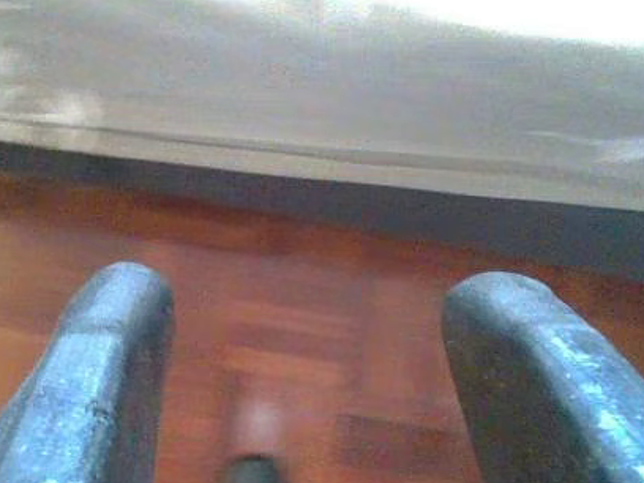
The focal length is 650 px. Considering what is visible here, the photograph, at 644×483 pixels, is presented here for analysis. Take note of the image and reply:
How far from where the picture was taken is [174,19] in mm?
319

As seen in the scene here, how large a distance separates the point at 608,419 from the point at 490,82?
0.972ft

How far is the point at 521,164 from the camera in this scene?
16.42 inches

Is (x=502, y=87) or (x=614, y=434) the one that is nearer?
(x=614, y=434)

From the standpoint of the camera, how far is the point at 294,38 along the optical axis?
0.32 meters

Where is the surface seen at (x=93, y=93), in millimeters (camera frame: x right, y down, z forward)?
(-143, -92, 390)

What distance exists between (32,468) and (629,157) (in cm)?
40.5

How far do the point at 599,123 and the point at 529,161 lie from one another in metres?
0.06

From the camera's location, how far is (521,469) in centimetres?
7.8

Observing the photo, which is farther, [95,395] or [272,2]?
[272,2]

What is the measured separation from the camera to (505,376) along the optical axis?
0.272 feet

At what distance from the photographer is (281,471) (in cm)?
66.5

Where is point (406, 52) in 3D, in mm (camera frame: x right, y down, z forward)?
(41, -93, 324)

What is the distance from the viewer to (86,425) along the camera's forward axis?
0.191 feet

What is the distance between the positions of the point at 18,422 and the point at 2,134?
0.45 metres

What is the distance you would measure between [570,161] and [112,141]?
30.6 centimetres

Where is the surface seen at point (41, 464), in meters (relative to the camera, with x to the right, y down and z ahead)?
(-0.025, 0.020, 0.054)

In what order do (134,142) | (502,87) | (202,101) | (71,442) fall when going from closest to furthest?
1. (71,442)
2. (502,87)
3. (202,101)
4. (134,142)

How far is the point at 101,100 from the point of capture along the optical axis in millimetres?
397

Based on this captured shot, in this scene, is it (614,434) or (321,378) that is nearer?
(614,434)

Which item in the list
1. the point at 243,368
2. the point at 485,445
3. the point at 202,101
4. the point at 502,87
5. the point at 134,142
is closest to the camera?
the point at 485,445

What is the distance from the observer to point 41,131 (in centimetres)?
44.1

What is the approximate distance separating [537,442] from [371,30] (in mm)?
267
